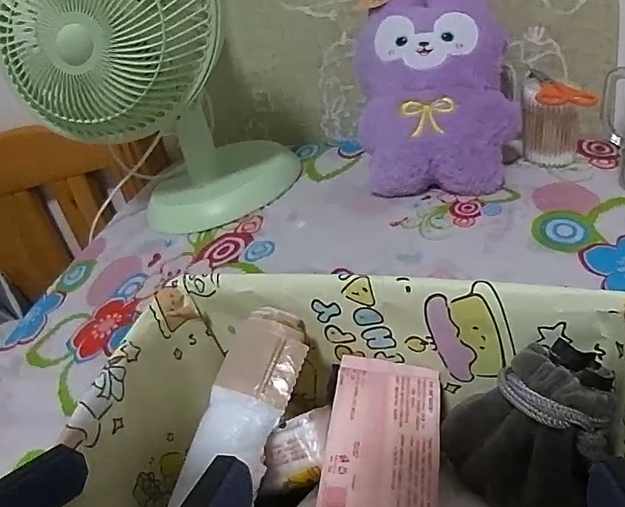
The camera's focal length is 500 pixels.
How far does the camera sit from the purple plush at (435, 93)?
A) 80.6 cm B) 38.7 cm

B) 38.7 cm

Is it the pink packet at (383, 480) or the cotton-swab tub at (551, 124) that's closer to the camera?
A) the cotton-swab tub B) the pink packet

B) the pink packet

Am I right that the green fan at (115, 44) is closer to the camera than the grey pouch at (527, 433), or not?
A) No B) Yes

A) No

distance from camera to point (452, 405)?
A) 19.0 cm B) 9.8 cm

A) 19.0 cm

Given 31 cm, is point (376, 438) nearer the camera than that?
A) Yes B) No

A) Yes

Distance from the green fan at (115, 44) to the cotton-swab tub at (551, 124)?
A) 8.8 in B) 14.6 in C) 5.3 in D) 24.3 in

B) 14.6 in

